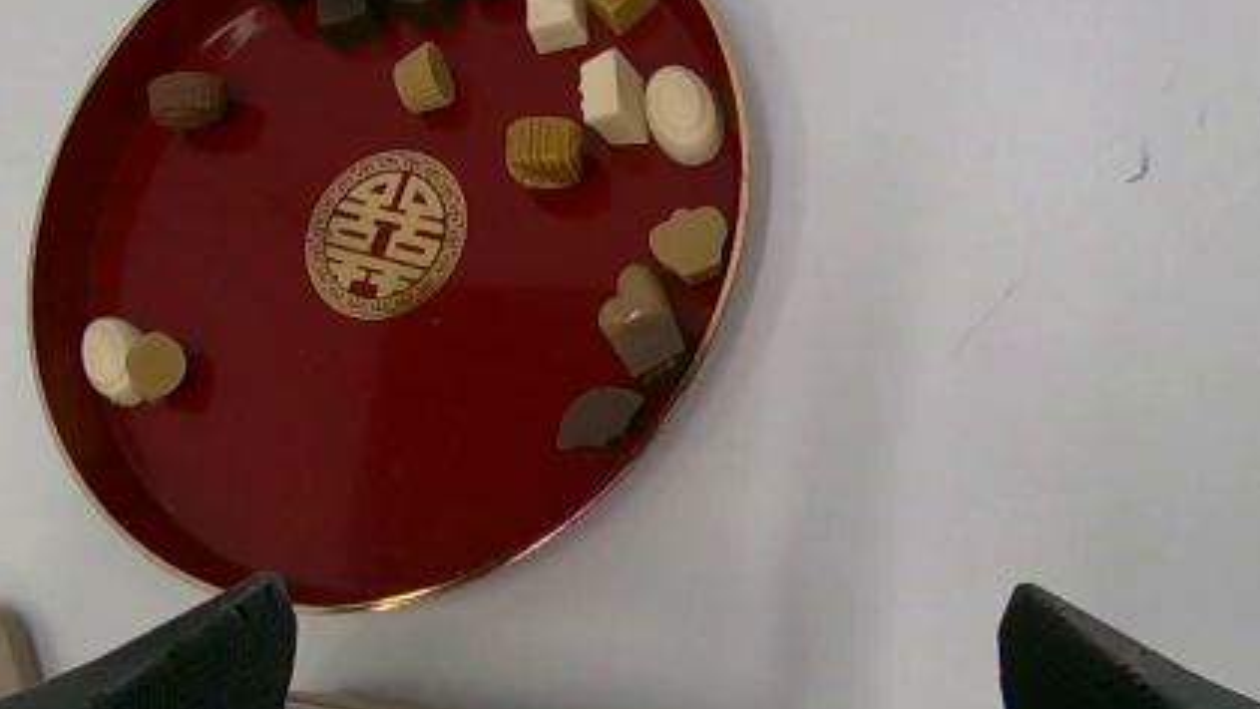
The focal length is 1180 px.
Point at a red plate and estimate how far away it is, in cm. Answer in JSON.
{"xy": [375, 462], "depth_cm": 43.9}
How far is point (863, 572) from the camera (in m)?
0.386
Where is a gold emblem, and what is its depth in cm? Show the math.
Location: (390, 222)
Edge pixels: (324, 297), (451, 170)
Apparent size = √((451 − 324)² + (297 − 170)²) = 180 px
Physical size ≈ 7.1 cm
Distance = focal length × physical size / apparent size = 1180 × 7.1 / 180 = 46.5 cm
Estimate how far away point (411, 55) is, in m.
0.454
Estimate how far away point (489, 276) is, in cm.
44.2
